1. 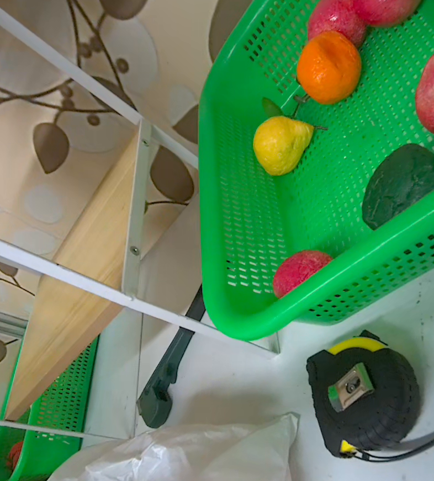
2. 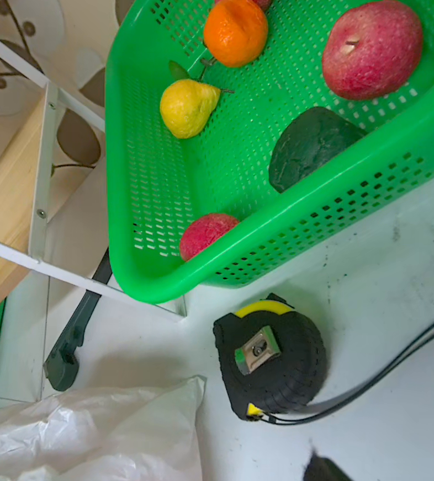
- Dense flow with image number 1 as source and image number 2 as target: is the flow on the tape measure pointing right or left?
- left
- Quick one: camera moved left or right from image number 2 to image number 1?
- left
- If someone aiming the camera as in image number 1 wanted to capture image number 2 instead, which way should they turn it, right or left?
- right
